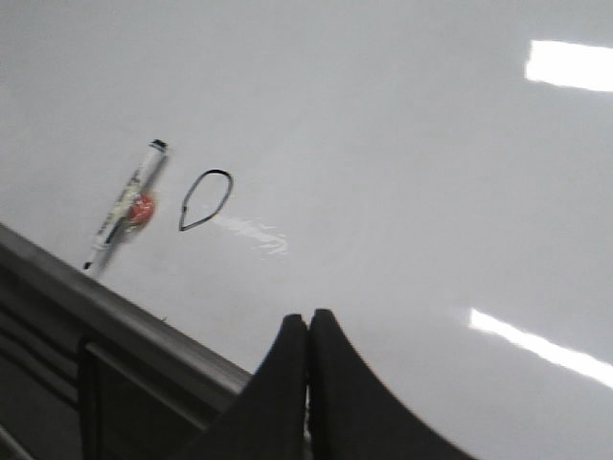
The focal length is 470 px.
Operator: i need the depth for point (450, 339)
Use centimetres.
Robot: About 32.2 centimetres
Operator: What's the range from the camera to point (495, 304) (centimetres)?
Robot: About 31.7 centimetres
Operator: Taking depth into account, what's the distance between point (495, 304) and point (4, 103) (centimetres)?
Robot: About 62.3 centimetres
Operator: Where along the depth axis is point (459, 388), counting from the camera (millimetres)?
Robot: About 313 millimetres
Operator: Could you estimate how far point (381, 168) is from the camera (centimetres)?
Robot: About 37.9 centimetres
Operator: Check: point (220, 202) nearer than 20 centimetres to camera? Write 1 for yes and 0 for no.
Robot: 0
